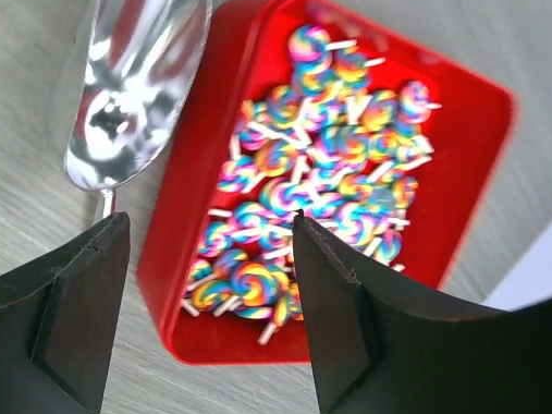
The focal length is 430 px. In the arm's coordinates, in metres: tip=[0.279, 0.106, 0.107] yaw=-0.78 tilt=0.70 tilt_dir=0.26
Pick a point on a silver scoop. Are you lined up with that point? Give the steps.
Silver scoop: pixel (133, 62)
Spot straight below the gripper: (146, 162)
Offset right in the image ~ -0.014 m
Offset up in the image ~ 0.054 m
Image right, in the arm's axes = (cos(yaw), sin(yaw)) = (cos(-0.78), sin(-0.78)) = (0.711, -0.703)
Image up, in the arm's axes = (-sin(yaw), cos(yaw)) = (0.703, 0.711)
Move = offset right * image right + offset up * image up = -0.014 * (0.711, -0.703) + 0.054 * (0.703, 0.711) = (0.028, 0.048) m
New position = tip + move = (0.279, 0.106) + (0.028, 0.048) = (0.307, 0.154) m
Distance to move = sqrt(0.028**2 + 0.048**2) = 0.056 m
Lined up (within 0.02 m)? 0.056 >= 0.02, so no
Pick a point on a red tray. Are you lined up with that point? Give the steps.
Red tray: pixel (246, 60)
Spot straight below the gripper: (146, 162)
Offset right in the image ~ 0.031 m
Offset up in the image ~ 0.055 m
Image right, in the arm's axes = (cos(yaw), sin(yaw)) = (cos(-0.78), sin(-0.78)) = (0.711, -0.703)
Image up, in the arm's axes = (-sin(yaw), cos(yaw)) = (0.703, 0.711)
Move = offset right * image right + offset up * image up = 0.031 * (0.711, -0.703) + 0.055 * (0.703, 0.711) = (0.061, 0.017) m
New position = tip + move = (0.279, 0.106) + (0.061, 0.017) = (0.340, 0.123) m
Distance to move = sqrt(0.061**2 + 0.017**2) = 0.063 m
Lined up (within 0.02 m)? 0.063 >= 0.02, so no
